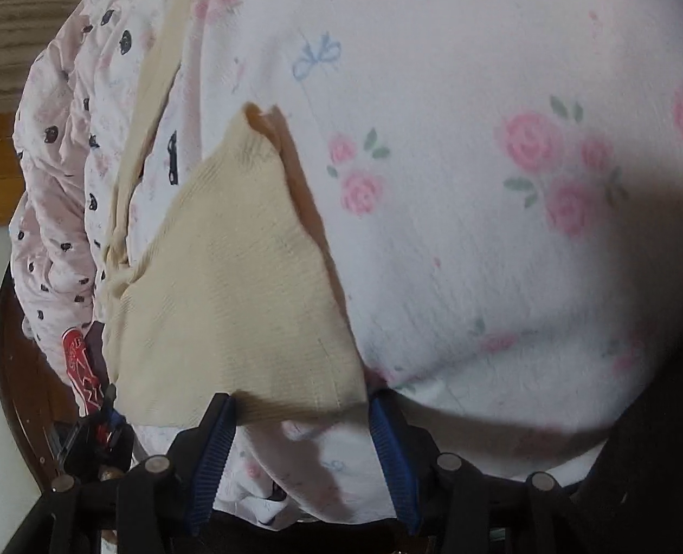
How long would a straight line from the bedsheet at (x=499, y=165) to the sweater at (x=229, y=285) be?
Somewhere around 3.9 in.

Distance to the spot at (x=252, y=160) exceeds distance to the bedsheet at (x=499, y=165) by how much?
My estimate is 1.7 in.

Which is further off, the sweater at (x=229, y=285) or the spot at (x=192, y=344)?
The spot at (x=192, y=344) sits farther back.

